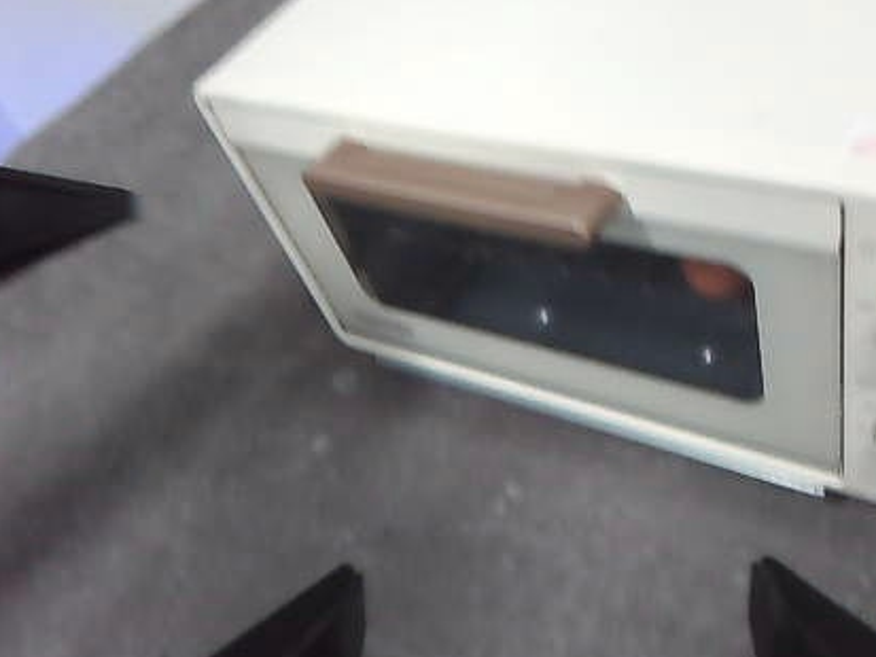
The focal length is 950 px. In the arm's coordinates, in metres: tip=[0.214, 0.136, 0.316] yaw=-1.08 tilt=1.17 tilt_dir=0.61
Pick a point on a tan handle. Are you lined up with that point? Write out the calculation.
Tan handle: pixel (539, 208)
Spot straight below the gripper: below the picture
Gap right in the picture: about -0.031 m
Gap up in the picture: about 0.215 m
Picture right, in the arm's axes = (cos(yaw), sin(yaw)) = (cos(-1.08), sin(-1.08)) = (0.471, -0.882)
Picture up, in the arm's axes = (-sin(yaw), cos(yaw)) = (0.882, 0.471)
Move = gap right * picture right + gap up * picture up = -0.031 * (0.471, -0.882) + 0.215 * (0.882, 0.471) = (0.175, 0.129) m
Target = tip + move = (0.214, 0.136) + (0.175, 0.129) = (0.389, 0.265) m
Length of the move = sqrt(0.175^2 + 0.129^2) = 0.217 m
Lined up (within 0.02 m)? 0.217 >= 0.02, so no
